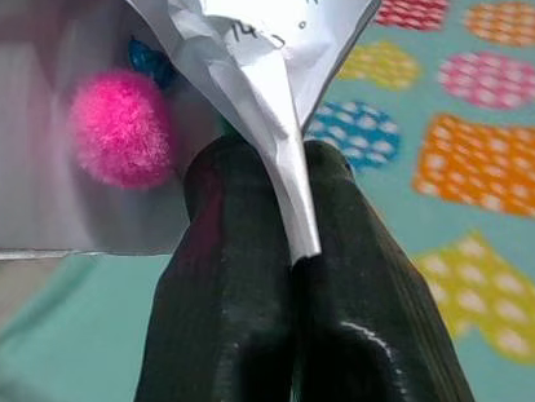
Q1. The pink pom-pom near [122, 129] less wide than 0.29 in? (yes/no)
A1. No.

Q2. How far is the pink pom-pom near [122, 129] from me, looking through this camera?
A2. Approximately 0.096 m.

